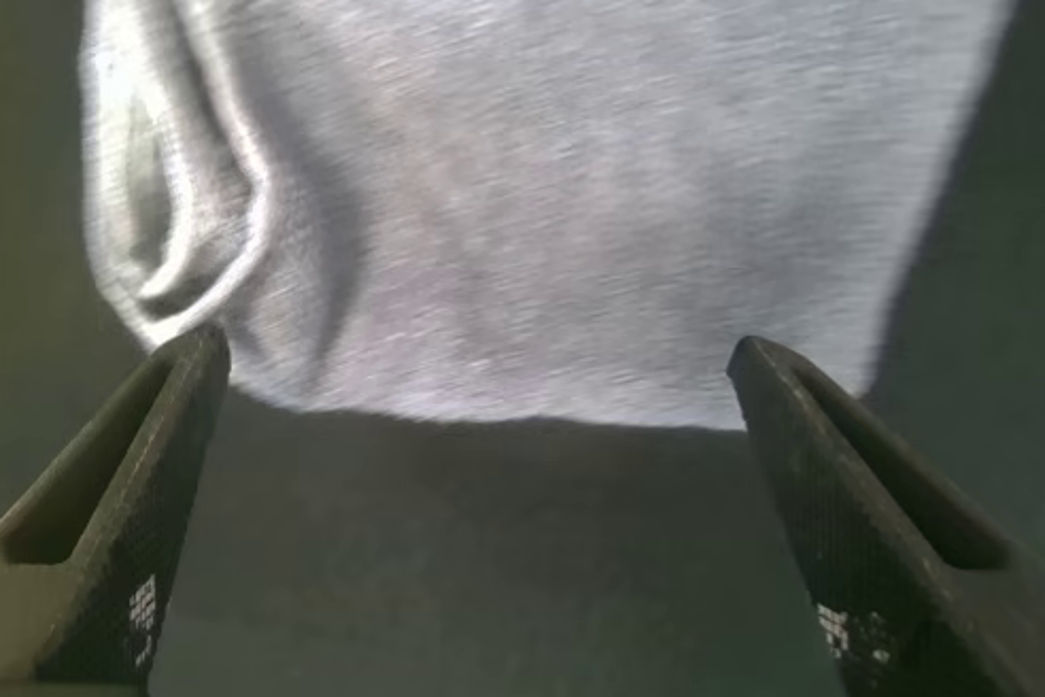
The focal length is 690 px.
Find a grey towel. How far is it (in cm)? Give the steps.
Position in the image: (485, 198)
Edges: (88, 211), (929, 211)
Size in the image = 929 - 88 = 841 px
Physical size: about 15.9 cm
Depth = focal length * physical size / size in the image = 690 * 15.9 / 841 = 13.0 cm
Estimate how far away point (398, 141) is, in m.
0.13
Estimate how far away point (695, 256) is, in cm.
12.9
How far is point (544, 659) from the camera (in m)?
0.23
